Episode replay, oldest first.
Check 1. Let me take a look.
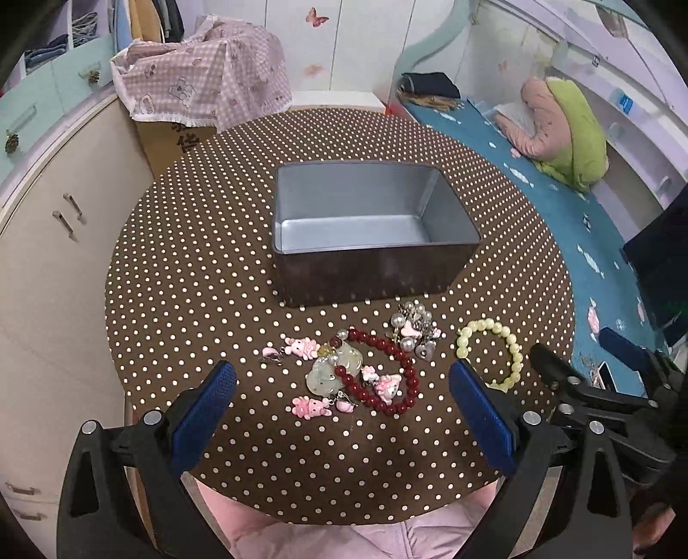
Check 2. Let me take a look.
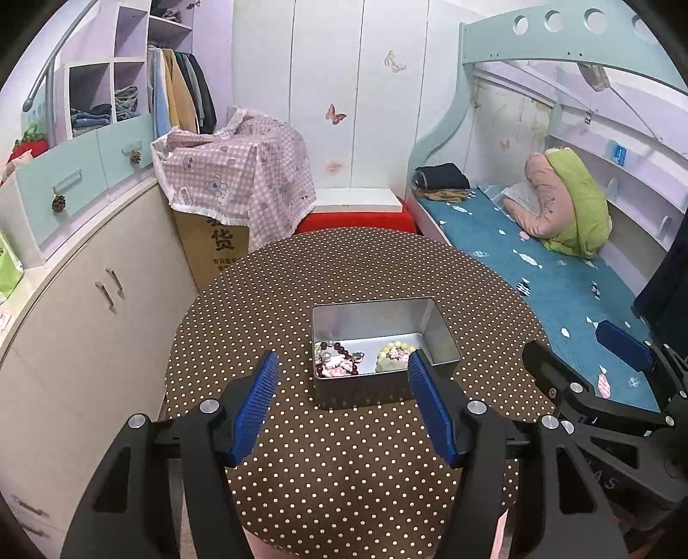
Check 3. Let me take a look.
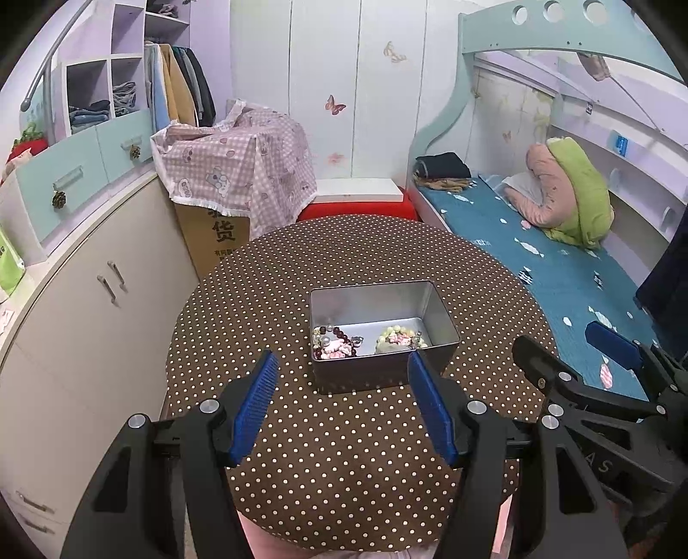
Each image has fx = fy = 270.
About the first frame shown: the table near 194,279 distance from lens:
8in.
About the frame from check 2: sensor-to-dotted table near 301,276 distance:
17in.
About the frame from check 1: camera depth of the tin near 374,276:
7in.
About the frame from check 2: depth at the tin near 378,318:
12in.
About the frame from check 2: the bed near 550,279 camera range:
36in.
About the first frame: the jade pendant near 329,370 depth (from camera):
7in.
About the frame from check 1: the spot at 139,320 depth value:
7in.
